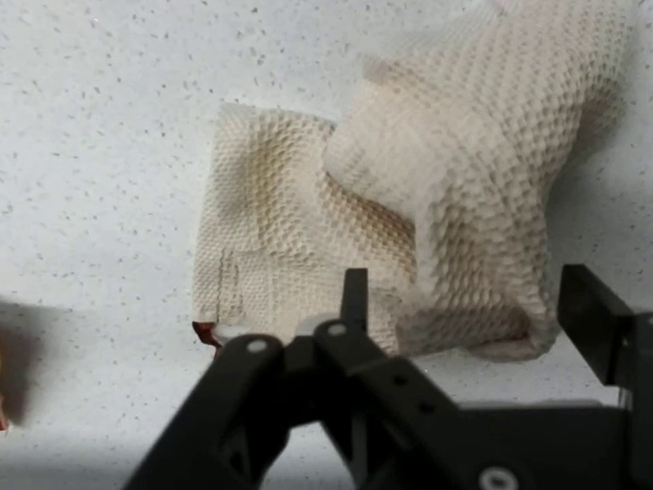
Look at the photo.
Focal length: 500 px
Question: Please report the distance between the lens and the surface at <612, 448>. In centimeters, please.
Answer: 7.9 cm

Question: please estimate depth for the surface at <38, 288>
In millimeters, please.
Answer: 314 mm

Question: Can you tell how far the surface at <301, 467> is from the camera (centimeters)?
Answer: 36.7 cm

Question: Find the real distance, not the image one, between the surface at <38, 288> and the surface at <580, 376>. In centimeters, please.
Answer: 34.2 cm

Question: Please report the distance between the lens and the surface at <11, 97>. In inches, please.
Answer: 10.4 in

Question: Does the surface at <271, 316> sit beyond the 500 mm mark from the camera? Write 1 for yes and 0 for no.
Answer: 0

